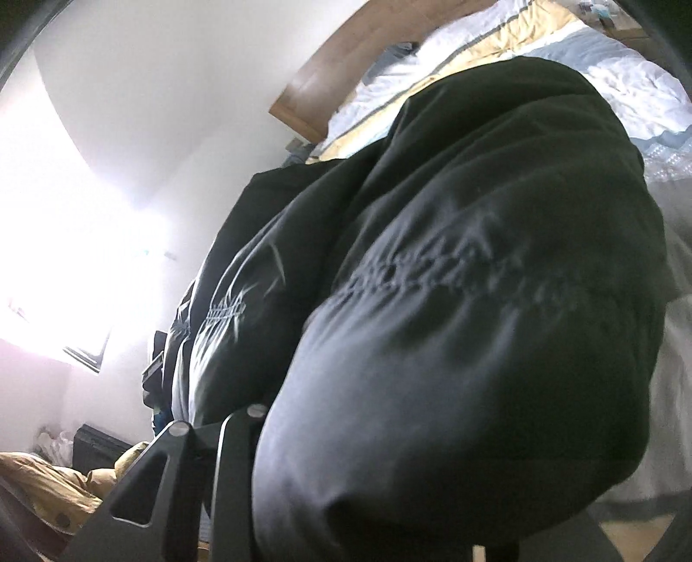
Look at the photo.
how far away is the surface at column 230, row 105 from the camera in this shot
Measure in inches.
59.9 in.
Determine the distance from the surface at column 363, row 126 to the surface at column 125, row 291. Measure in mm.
1764 mm.
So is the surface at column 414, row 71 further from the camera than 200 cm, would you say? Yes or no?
No.
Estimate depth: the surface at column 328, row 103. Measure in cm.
137.6 cm.
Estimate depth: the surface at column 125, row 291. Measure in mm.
1342 mm.
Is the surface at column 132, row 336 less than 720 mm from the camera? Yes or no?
No.
